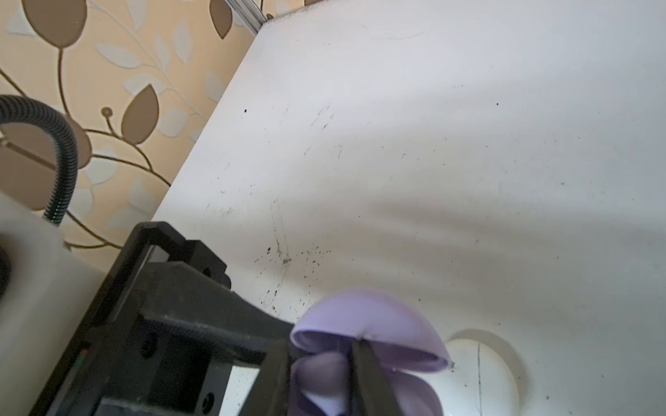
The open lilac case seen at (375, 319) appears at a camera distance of 10 cm.
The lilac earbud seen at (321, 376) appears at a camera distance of 9 cm.
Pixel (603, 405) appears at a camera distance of 19 cm.
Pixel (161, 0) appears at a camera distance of 57 cm.
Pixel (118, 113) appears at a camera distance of 55 cm.
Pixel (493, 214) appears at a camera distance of 25 cm.
